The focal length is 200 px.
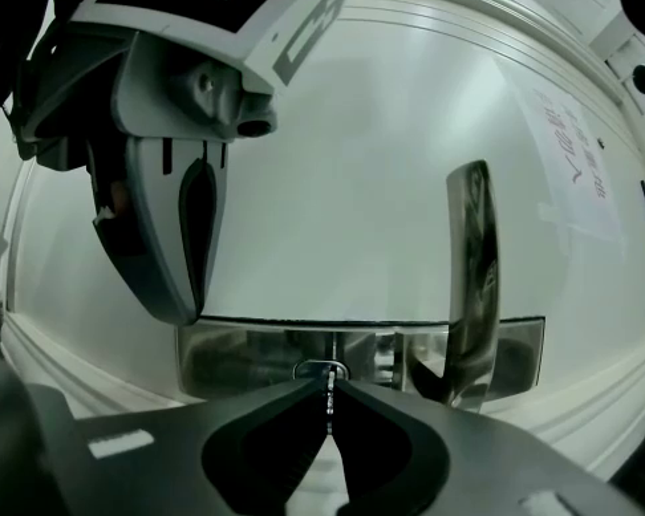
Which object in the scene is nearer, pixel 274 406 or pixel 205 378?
pixel 274 406

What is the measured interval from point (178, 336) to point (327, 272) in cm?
13.9

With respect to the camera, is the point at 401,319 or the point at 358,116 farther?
the point at 358,116

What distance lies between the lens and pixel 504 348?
0.374 feet

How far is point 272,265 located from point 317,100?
0.171 meters

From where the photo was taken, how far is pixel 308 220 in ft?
0.518

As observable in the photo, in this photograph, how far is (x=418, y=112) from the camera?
16.6cm

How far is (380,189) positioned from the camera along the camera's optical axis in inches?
6.15

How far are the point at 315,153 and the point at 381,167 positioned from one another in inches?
2.30

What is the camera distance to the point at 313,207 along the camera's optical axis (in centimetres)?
15.9

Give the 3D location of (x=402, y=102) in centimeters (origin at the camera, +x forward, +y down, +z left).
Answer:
(17.0, -16.0, -7.7)

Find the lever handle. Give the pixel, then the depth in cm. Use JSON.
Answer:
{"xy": [471, 277], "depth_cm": 7.1}

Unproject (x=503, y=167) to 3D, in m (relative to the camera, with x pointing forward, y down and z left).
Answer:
(0.148, -0.096, -0.177)

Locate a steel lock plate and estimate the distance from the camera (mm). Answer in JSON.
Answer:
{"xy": [250, 352], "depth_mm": 133}

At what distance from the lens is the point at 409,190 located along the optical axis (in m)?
0.153

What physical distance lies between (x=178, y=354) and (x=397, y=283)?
0.192 metres

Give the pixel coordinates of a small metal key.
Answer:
(329, 402)

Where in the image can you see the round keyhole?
(317, 372)

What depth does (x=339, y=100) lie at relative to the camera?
0.578 ft

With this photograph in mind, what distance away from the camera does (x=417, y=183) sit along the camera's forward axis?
0.154 metres

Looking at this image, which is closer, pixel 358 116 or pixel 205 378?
pixel 205 378
